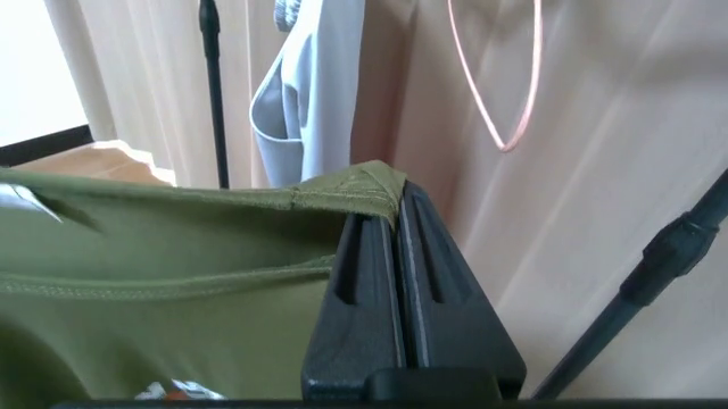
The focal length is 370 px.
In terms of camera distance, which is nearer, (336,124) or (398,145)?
(336,124)

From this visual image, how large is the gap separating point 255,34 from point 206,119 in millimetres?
345

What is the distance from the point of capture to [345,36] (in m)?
0.34

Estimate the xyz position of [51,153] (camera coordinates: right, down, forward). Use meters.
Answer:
(-1.470, -0.246, 1.727)

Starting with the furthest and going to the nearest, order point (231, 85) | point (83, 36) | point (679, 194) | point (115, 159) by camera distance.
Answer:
point (115, 159) → point (83, 36) → point (231, 85) → point (679, 194)

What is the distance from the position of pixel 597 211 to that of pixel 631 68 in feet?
0.70

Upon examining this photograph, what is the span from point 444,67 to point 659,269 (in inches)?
16.25

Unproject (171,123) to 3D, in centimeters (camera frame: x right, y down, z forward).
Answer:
(-61.3, -26.4, 117.6)

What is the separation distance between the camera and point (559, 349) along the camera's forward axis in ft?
2.46

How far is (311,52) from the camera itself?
12.67 inches

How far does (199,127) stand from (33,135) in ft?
4.11

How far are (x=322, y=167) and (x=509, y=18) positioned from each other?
0.34 meters

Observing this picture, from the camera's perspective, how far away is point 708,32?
0.40 metres

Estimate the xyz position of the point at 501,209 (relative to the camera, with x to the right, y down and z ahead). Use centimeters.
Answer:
(25.0, 0.7, 67.0)

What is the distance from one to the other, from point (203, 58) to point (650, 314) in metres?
1.08

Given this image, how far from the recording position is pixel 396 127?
2.314 feet

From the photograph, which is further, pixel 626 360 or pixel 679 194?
pixel 626 360

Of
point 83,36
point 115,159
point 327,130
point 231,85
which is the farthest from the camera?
point 115,159

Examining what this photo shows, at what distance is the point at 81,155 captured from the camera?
5.557ft

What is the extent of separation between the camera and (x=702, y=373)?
1.998 ft

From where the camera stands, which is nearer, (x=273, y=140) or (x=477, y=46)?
(x=273, y=140)

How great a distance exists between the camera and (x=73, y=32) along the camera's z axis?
1.23 meters

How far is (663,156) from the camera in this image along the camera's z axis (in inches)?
18.96
